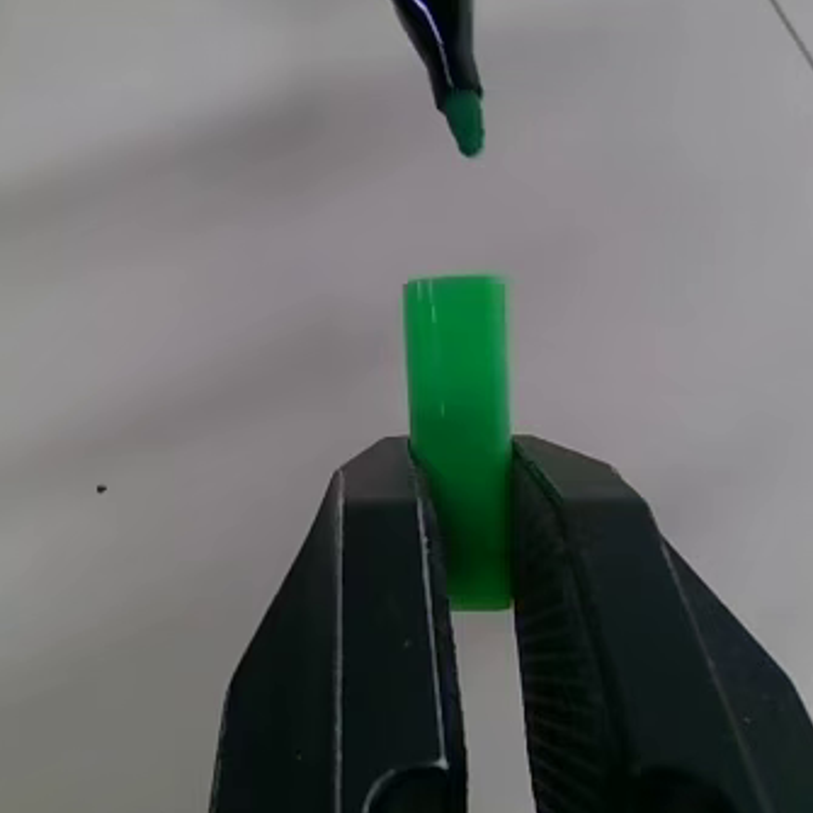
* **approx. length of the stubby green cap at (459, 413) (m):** 0.033
